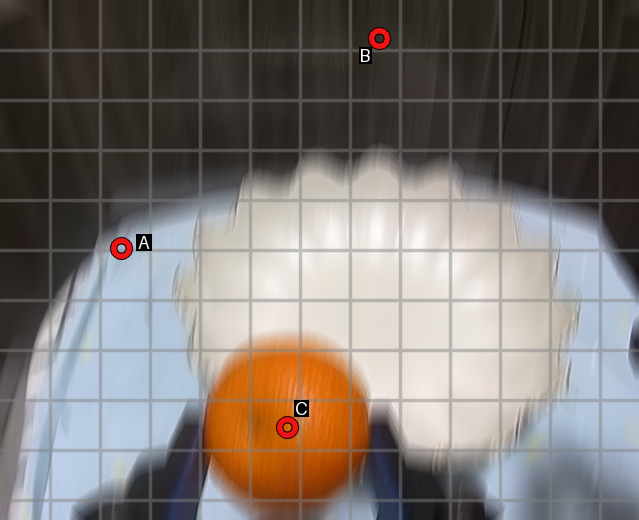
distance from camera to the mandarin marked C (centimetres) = 9.3
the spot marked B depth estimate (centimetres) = 47.6
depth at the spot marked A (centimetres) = 40.2
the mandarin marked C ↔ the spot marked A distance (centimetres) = 36.7
